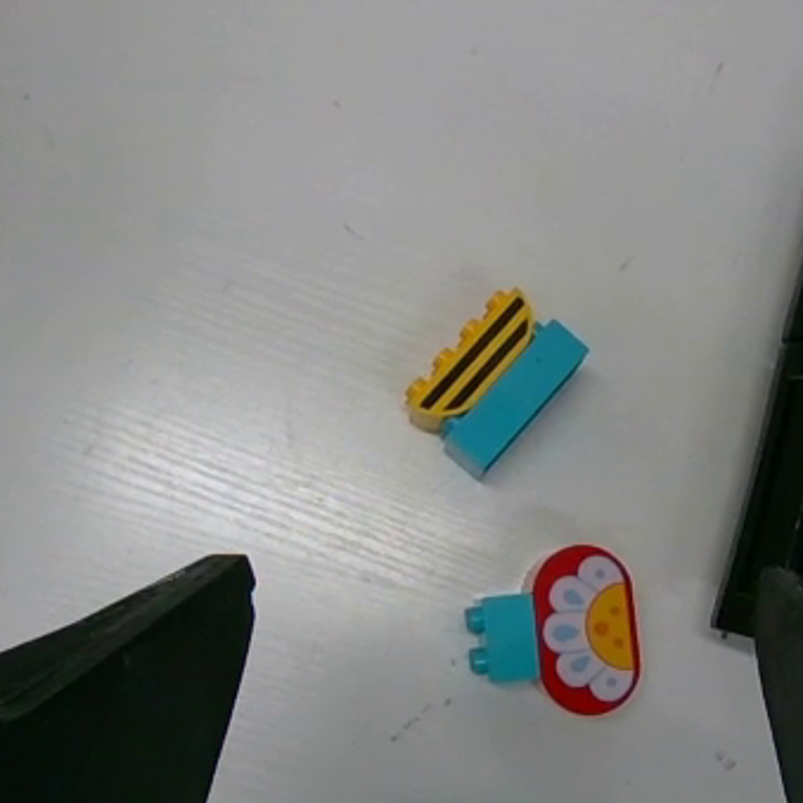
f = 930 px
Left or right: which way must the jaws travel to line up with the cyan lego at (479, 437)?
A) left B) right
A
